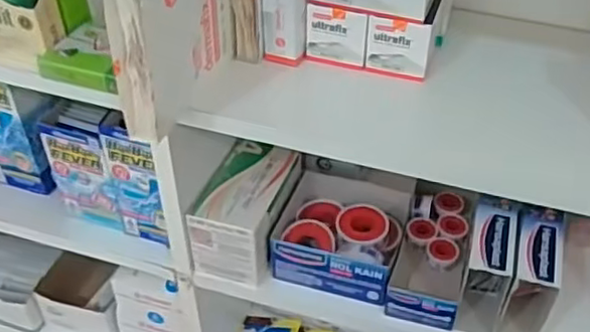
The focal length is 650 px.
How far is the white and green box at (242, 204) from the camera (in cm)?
67.9
